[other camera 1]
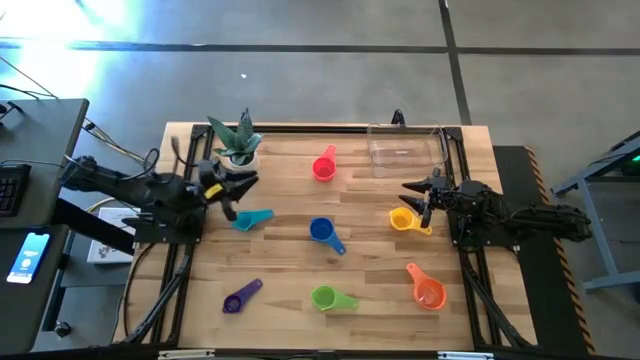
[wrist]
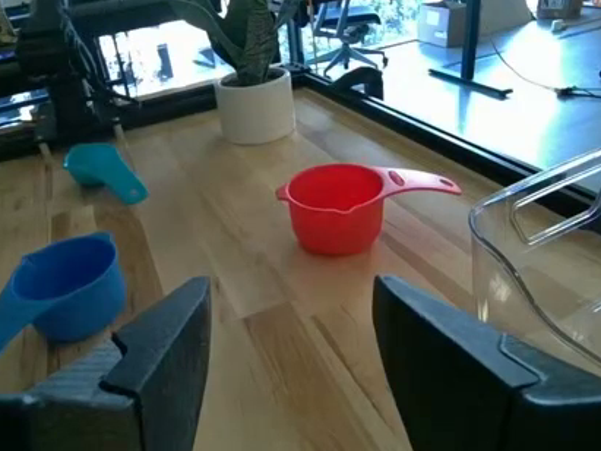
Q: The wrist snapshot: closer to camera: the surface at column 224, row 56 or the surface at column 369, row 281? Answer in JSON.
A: {"value": "surface at column 369, row 281"}
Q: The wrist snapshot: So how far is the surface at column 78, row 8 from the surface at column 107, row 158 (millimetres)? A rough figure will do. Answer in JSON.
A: {"value_mm": 333}
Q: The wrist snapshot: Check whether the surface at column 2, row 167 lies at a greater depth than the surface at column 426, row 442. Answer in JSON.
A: {"value": true}
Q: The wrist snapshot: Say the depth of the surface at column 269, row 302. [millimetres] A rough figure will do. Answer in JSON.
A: {"value_mm": 345}
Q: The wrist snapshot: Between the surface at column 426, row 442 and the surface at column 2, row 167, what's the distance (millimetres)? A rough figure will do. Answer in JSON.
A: {"value_mm": 701}
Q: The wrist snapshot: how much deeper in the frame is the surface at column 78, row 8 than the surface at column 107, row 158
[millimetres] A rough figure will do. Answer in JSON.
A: {"value_mm": 168}
